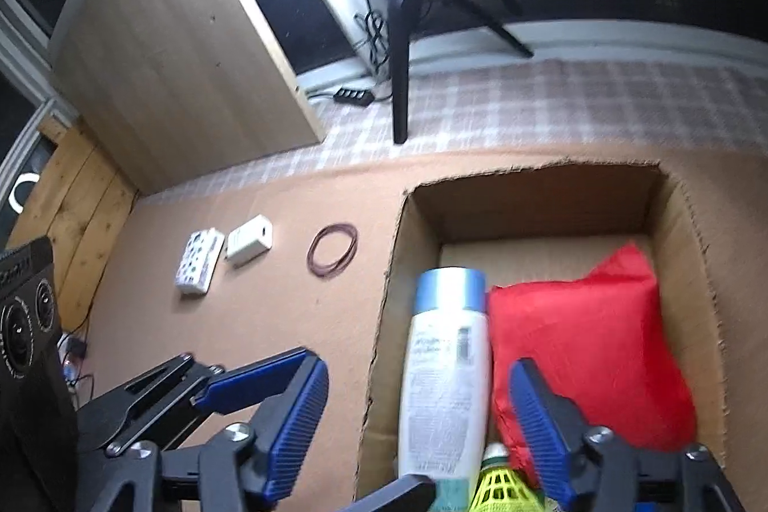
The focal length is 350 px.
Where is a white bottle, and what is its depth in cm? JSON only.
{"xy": [445, 379], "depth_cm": 17.6}
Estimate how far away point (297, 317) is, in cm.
29.2
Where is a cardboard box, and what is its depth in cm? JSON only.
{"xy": [693, 276], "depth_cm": 14.2}
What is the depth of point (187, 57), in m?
0.311
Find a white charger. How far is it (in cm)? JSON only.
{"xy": [250, 239], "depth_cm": 33.1}
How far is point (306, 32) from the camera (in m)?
0.401
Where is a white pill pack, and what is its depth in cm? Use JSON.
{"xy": [199, 262], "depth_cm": 34.8}
